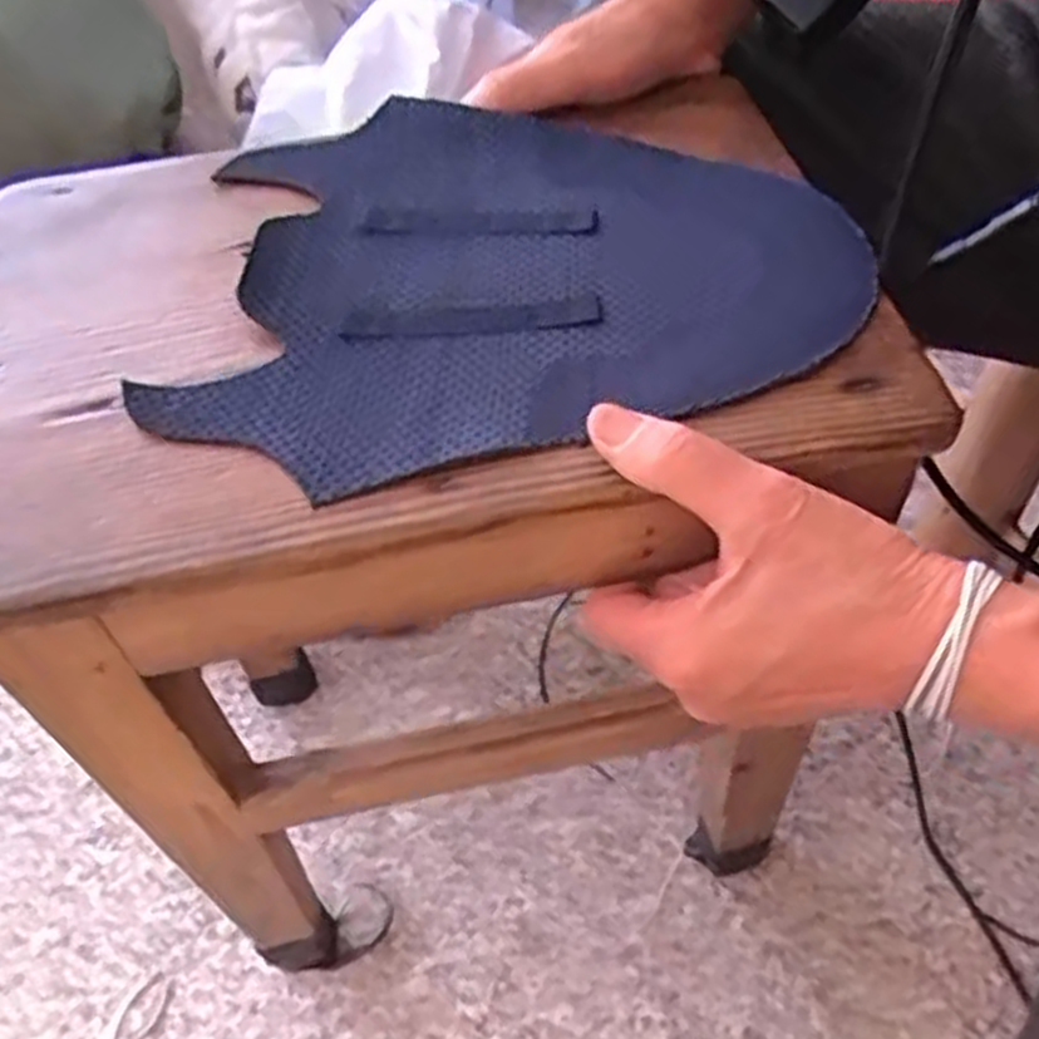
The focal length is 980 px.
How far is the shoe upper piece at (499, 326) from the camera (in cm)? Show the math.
Edge pixels: (125, 408), (855, 225)
Actual size ≈ 28.4 cm
Apparent size = sqrt((855 - 125)^2 + (408 - 225)^2) = 753 px
Distance = focal length * actual size / apparent size = 980 * 28.4 / 753 = 37.0 cm
